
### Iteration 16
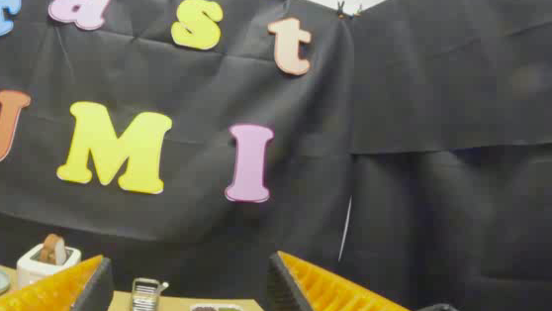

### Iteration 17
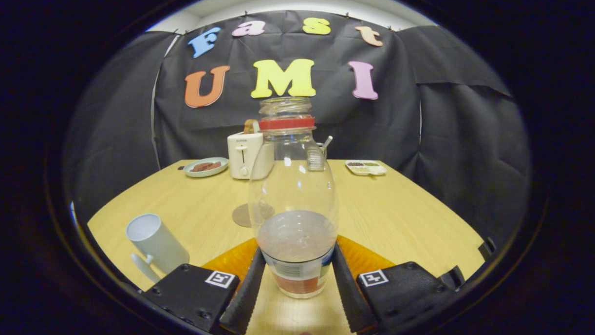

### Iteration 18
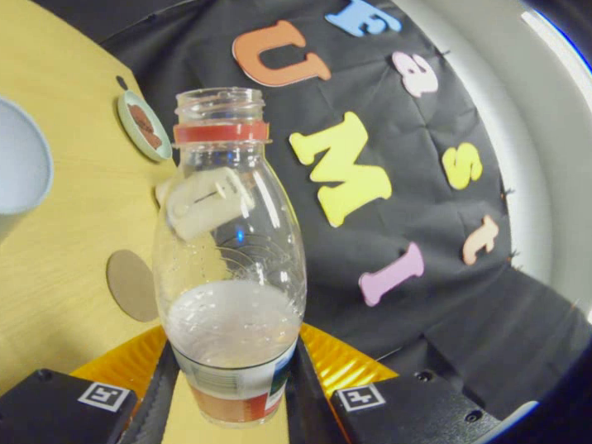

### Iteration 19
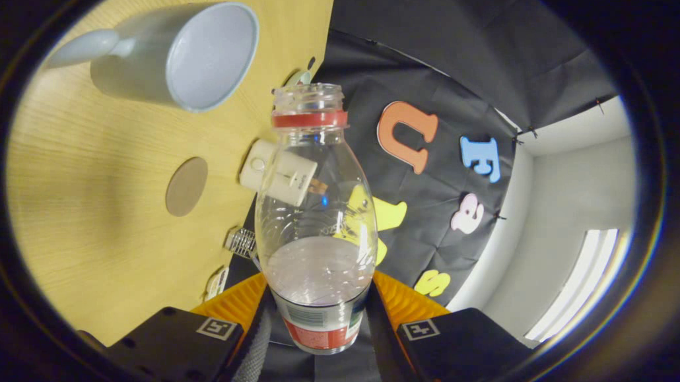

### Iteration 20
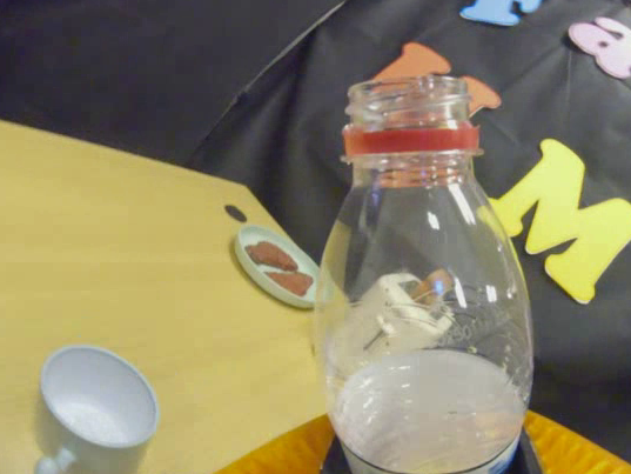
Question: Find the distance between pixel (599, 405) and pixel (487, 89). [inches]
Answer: 36.3

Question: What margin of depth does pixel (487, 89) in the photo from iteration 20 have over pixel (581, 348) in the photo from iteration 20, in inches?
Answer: 8.7

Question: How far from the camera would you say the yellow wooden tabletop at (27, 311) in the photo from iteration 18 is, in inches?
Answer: 4.6

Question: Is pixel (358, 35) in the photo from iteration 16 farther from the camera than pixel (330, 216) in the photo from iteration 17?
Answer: Yes

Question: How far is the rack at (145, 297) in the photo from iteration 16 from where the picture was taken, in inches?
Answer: 27.4

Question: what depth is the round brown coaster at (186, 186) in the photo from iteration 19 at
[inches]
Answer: 9.9

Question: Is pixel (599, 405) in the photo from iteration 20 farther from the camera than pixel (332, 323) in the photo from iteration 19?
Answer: Yes

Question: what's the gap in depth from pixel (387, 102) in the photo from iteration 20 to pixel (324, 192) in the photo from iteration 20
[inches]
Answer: 33.5

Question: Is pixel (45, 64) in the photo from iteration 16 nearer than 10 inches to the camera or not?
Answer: No

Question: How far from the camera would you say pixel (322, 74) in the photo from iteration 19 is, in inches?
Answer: 31.7

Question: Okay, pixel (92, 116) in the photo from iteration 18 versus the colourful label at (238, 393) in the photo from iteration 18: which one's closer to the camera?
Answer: colourful label at (238, 393) in the photo from iteration 18

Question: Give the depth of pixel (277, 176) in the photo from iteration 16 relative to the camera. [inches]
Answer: 44.8

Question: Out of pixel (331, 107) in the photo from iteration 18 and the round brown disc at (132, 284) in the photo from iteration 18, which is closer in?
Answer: round brown disc at (132, 284) in the photo from iteration 18

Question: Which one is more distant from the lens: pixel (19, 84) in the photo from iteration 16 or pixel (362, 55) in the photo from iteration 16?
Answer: pixel (362, 55) in the photo from iteration 16

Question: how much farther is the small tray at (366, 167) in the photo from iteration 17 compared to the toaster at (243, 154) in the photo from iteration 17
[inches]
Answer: 5.4

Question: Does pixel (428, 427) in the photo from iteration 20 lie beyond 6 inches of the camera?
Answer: No

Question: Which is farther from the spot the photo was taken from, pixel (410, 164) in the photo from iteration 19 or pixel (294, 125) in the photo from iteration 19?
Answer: pixel (410, 164) in the photo from iteration 19

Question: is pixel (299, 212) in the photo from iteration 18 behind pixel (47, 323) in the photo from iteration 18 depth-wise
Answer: Yes

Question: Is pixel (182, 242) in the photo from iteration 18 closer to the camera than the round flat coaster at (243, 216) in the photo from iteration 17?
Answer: Yes

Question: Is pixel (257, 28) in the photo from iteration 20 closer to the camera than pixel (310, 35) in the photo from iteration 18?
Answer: No

